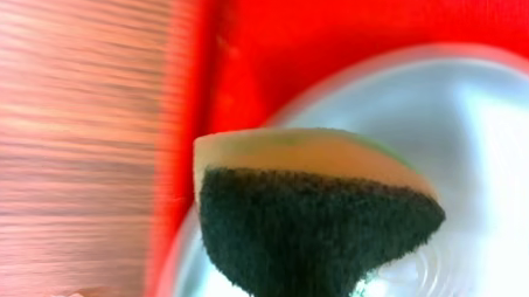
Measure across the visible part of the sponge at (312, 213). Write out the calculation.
Actual size ≈ 3.8 cm
Edges: (240, 132), (366, 275)
Size in pixels = √((366 − 240)² + (275 − 132)²) = 191 px
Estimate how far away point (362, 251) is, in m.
0.07
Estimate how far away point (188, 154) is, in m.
0.12
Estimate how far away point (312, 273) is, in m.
0.07
